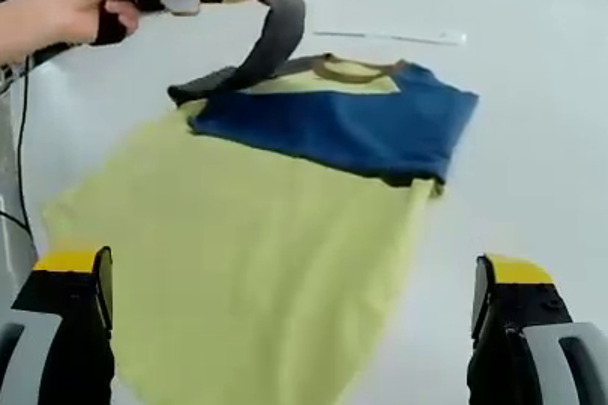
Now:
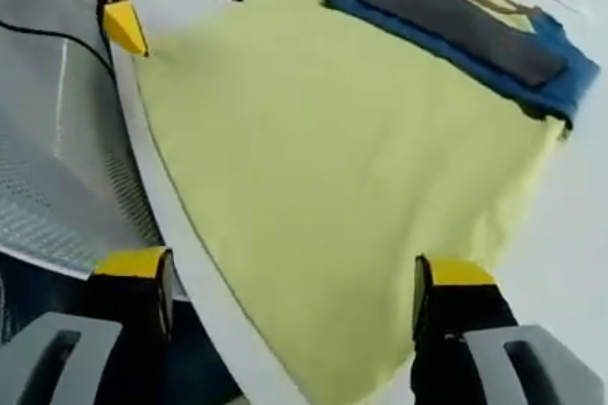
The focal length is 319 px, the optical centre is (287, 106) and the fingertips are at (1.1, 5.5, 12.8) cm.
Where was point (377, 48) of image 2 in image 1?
[238, 166]
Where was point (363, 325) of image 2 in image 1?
out of view
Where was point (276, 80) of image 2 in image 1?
[150, 222]
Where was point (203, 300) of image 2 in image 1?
out of view
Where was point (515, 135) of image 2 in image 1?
[379, 212]
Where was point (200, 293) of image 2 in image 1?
out of view
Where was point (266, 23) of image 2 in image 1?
[139, 165]
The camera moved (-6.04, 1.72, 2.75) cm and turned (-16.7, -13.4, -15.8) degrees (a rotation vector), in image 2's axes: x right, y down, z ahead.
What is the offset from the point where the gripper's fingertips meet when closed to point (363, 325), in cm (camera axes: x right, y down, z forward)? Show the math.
Match in image 1: out of view, so can't triangulate
Depth by eye ≈ 11.9 cm
Right of the camera ≈ 3.5 cm
Down from the camera ≈ 10.1 cm
From the fingertips = (right, down, depth) − fingertips = (3.5, 10.1, 11.9) − (1.1, 5.5, 12.8) = (2.4, 4.6, -0.9) cm
If I closed now, would that point be between the fingertips? no
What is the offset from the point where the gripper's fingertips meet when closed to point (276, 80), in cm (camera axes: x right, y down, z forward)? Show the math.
Match in image 1: (150, 222)
Lens distortion: too large to triangulate
Depth by eye ≈ 25.8 cm
Right of the camera = (x − centre x) × depth / focal length = (276 − 287) × 25.8 / 319 = -0.9 cm
Down from the camera = (y − centre y) × depth / focal length = (80 − 106) × 25.8 / 319 = -2.1 cm
From the fingertips = (right, down, depth) − fingertips = (-0.9, -2.1, 25.8) − (1.1, 5.5, 12.8) = (-2.0, -7.6, 13.0) cm
If I closed now, would that point be between the fingertips? no
